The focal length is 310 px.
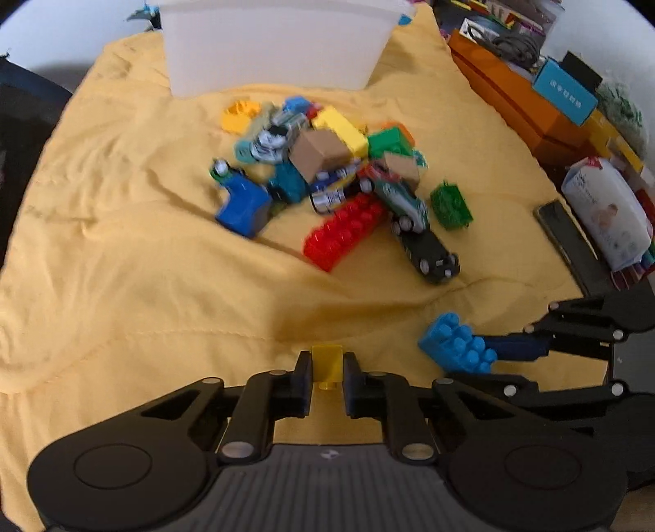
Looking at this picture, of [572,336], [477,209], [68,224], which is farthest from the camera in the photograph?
[477,209]

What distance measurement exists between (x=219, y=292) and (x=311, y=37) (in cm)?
26.6

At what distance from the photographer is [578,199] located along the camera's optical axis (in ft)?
1.053

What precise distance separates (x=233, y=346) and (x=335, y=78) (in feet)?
1.028

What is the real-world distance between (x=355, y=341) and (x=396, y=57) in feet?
1.545

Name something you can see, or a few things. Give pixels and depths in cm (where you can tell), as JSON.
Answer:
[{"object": "small yellow brick", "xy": [326, 361], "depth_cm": 14.0}, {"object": "yellow cloth", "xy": [123, 246], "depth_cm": 17.0}, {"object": "tissue pack", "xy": [610, 213]}, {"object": "blue box", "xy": [565, 90]}, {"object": "orange box", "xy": [516, 98], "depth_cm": 34.2}]

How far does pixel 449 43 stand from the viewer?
1.392 ft

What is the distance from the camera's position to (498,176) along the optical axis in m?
0.290

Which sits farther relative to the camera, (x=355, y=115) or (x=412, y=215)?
(x=355, y=115)

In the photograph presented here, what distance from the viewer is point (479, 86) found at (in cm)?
40.0

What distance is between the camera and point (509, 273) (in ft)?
0.754

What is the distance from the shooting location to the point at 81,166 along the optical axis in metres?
0.189

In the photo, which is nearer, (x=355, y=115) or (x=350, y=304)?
(x=350, y=304)

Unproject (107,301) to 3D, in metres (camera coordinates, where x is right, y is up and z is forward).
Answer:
(-0.136, -0.007, 0.153)

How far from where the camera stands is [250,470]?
0.179ft

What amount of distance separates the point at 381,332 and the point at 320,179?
0.113 meters

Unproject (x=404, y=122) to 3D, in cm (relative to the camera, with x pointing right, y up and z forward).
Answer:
(8.5, 18.4, 29.0)

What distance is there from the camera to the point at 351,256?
20.8 centimetres
